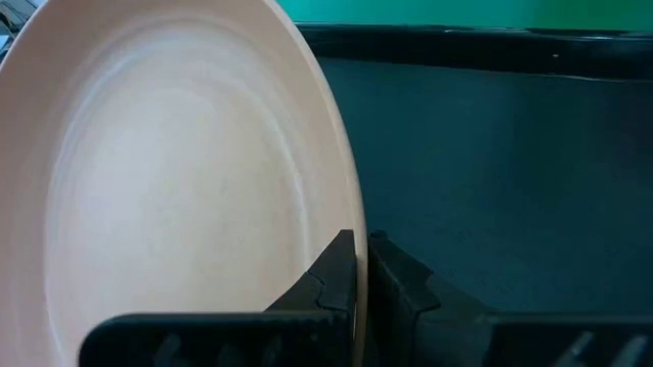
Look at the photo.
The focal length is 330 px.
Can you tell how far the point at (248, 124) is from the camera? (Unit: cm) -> 13.9
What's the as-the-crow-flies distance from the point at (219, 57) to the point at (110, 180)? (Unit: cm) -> 8.9
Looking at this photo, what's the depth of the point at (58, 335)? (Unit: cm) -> 17.1
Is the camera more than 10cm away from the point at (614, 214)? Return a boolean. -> true
